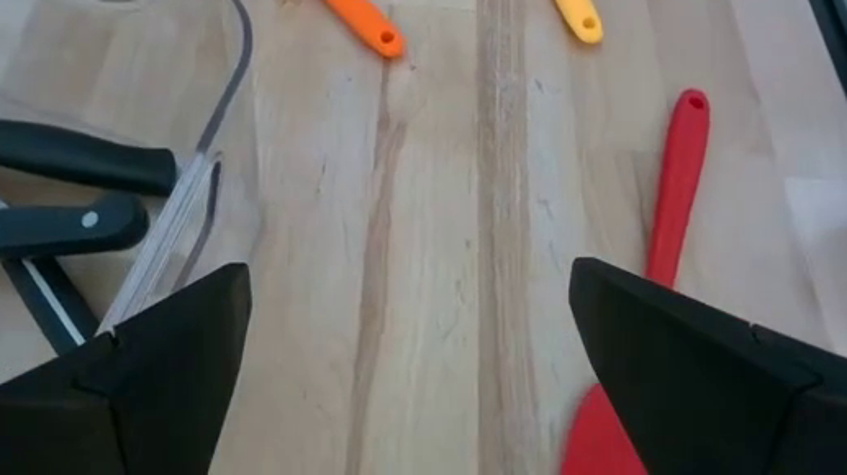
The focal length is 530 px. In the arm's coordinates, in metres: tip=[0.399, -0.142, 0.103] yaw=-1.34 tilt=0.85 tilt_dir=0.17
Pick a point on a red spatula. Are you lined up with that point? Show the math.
Red spatula: pixel (593, 439)
Going straight down, the gripper lands at: (367, 365)
Error right in the picture ≈ 0.076 m
Error up in the picture ≈ -0.025 m
Picture right, in the arm's axes = (cos(yaw), sin(yaw)) = (cos(-1.34), sin(-1.34)) = (0.229, -0.973)
Picture up, in the arm's axes = (-sin(yaw), cos(yaw)) = (0.973, 0.229)
Move = error right * picture right + error up * picture up = 0.076 * (0.229, -0.973) + (-0.025) * (0.973, 0.229) = (-0.007, -0.080) m
Goal = tip + move = (0.399, -0.142) + (-0.007, -0.080) = (0.392, -0.222) m
Distance to move = sqrt((-0.007)^2 + (-0.080)^2) = 0.080 m
Lined up (within 0.02 m)? 0.080 >= 0.02, so no
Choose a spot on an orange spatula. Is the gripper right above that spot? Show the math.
Orange spatula: pixel (357, 10)
Going straight down, the gripper lands at: (367, 365)
Error right in the picture ≈ -0.004 m
Error up in the picture ≈ 0.170 m
Picture right, in the arm's axes = (cos(yaw), sin(yaw)) = (cos(-1.34), sin(-1.34)) = (0.229, -0.973)
Picture up, in the arm's axes = (-sin(yaw), cos(yaw)) = (0.973, 0.229)
Move = error right * picture right + error up * picture up = -0.004 * (0.229, -0.973) + 0.170 * (0.973, 0.229) = (0.164, 0.043) m
Goal = tip + move = (0.399, -0.142) + (0.164, 0.043) = (0.563, -0.099) m
Distance to move = sqrt(0.164^2 + 0.043^2) = 0.170 m
Lined up (within 0.02 m)? 0.170 >= 0.02, so no
